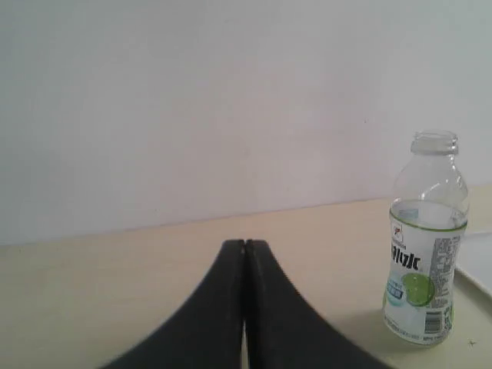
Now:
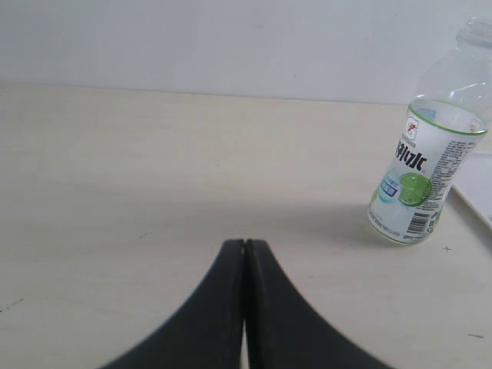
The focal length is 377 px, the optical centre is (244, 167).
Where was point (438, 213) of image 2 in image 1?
[450, 308]
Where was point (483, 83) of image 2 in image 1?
[446, 181]
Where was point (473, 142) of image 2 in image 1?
[457, 236]
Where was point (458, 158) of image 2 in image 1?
[449, 253]
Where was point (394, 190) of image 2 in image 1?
[400, 292]
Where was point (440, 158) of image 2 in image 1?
[432, 256]
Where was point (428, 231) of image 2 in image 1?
[446, 328]
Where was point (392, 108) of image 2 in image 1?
[385, 199]
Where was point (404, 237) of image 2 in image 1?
[424, 339]
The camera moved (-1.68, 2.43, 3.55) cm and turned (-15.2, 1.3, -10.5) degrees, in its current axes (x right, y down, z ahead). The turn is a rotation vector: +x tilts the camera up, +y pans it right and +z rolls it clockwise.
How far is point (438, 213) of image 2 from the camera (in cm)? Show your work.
Match in image 1: (450, 308)
Lens distortion: small
Corrected for the turn = (450, 308) rotated by (15.2, -1.3, 10.5) degrees = (407, 232)
Parallax in x = 407 - 438 = -31 px
Pixels from centre = 407 - 244 = 163 px
Depth = (focal length * move right - pixels from centre * move ahead) / parallax = (377 * (-1.68) - 163 * 3.55) / (-31) = (-633.36 - 578.65) / (-31) = -1212.01 / (-31) = 39.1 cm
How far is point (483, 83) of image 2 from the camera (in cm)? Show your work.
Match in image 1: (446, 181)
Lens distortion: small
Corrected for the turn = (446, 181) rotated by (15.2, -1.3, 10.5) degrees = (441, 117)
Parallax in x = 441 - 483 = -42 px
Pixels from centre = 441 - 244 = 197 px
Depth = (focal length * move right - pixels from centre * move ahead) / parallax = (377 * (-1.68) - 197 * 3.55) / (-42) = (-633.36 - 699.35) / (-42) = -1332.71 / (-42) = 31.7 cm
